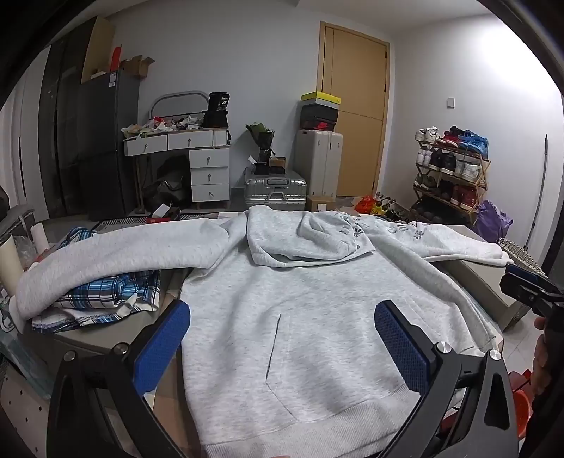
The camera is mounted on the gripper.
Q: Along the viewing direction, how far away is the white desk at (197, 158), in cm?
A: 157.6 centimeters.
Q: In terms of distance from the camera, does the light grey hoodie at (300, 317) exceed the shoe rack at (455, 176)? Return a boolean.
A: False
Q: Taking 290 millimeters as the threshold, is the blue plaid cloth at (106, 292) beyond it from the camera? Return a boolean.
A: False
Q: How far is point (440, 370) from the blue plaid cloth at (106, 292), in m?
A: Estimated: 0.256 meters.
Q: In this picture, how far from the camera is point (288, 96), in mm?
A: Roughly 1821 millimeters.
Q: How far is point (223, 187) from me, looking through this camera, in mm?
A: I'd estimate 1749 millimeters.
